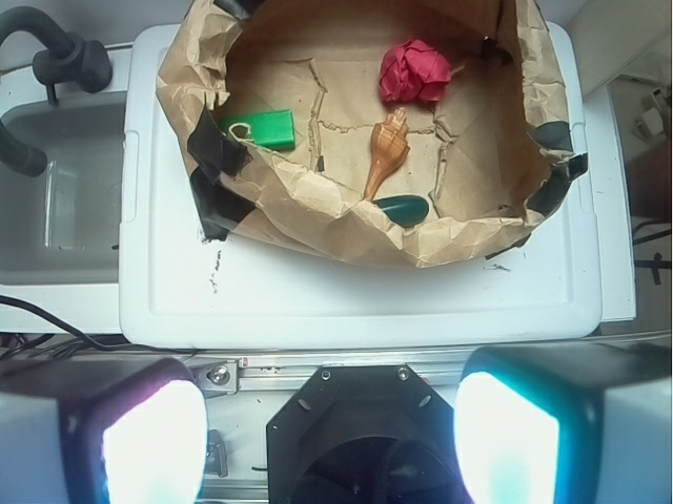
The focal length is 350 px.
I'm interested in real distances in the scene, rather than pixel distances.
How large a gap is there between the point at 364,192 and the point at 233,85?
0.151m

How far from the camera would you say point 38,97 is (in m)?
0.308

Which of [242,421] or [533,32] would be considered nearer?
[533,32]

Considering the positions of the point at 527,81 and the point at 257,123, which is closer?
the point at 527,81

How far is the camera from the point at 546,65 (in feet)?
0.629

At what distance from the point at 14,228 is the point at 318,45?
326 millimetres

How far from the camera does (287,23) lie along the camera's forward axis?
292 mm

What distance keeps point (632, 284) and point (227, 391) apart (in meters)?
0.370

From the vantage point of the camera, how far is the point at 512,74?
28.0 centimetres

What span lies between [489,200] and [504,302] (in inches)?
3.50

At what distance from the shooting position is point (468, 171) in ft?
0.973

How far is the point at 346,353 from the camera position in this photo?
0.288 m

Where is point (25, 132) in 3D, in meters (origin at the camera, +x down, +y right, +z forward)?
(-0.120, -0.283, 0.307)

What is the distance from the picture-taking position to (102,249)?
298mm

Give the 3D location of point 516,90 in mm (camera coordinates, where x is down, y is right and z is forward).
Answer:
(-140, 166, 280)

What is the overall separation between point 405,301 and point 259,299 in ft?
0.401

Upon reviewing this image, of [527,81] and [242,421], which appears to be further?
[242,421]

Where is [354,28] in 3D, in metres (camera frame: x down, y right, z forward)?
(-0.203, 0.031, 0.298)

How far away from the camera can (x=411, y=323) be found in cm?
28.8

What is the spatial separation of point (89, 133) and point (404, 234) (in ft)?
0.988

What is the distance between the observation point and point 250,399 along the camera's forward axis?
28.5 centimetres
